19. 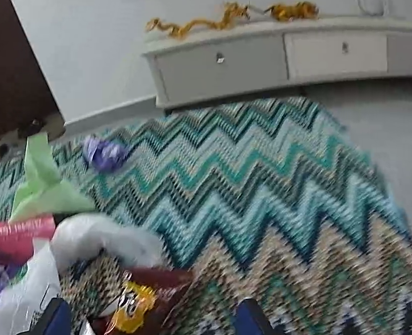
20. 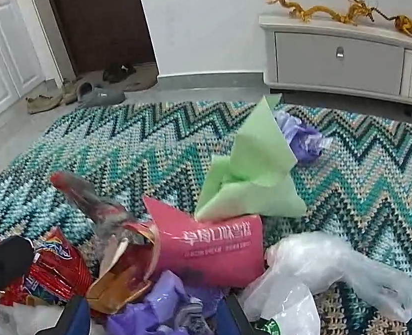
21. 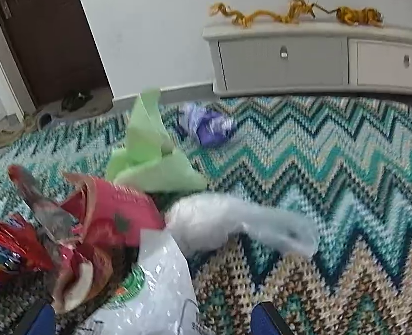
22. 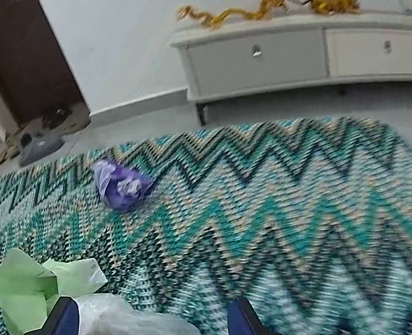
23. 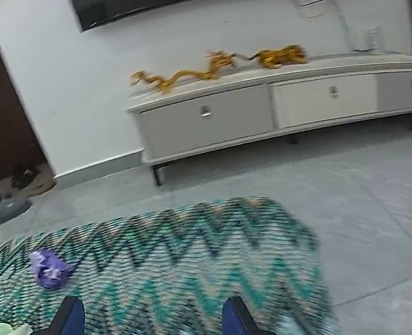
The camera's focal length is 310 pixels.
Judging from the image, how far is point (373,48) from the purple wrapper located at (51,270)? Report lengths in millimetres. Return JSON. {"value_mm": 1954}
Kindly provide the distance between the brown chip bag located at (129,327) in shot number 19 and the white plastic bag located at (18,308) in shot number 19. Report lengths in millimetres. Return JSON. {"value_mm": 67}
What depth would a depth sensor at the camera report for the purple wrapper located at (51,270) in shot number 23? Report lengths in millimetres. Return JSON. {"value_mm": 275}
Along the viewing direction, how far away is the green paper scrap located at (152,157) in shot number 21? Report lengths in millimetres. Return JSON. {"value_mm": 196}
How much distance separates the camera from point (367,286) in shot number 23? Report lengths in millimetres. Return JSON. {"value_mm": 736}
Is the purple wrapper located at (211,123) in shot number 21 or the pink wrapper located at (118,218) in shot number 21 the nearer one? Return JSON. {"value": "pink wrapper"}
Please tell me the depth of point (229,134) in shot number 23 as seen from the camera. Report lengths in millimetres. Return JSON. {"value_mm": 1410}
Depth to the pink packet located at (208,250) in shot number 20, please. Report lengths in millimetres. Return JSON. {"value_mm": 139}
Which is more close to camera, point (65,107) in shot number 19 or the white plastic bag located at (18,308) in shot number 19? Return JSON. {"value": "white plastic bag located at (18,308) in shot number 19"}
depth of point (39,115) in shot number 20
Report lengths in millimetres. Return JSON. {"value_mm": 1829}
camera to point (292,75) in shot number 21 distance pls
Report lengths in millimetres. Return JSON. {"value_mm": 1310}
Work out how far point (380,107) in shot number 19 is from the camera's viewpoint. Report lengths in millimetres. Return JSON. {"value_mm": 1386}
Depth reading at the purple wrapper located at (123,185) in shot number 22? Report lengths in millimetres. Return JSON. {"value_mm": 231}
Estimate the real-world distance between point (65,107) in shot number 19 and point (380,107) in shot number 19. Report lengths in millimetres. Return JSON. {"value_mm": 1734}
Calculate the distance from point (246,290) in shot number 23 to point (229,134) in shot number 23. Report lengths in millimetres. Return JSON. {"value_mm": 1194}
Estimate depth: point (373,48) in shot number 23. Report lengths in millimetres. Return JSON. {"value_mm": 1569}
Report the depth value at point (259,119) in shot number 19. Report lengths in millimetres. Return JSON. {"value_mm": 357}
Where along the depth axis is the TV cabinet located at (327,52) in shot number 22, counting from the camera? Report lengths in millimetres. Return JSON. {"value_mm": 1210}
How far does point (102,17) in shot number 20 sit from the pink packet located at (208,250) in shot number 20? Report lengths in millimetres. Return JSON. {"value_mm": 2424}
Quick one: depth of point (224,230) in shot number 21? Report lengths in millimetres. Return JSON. {"value_mm": 173}
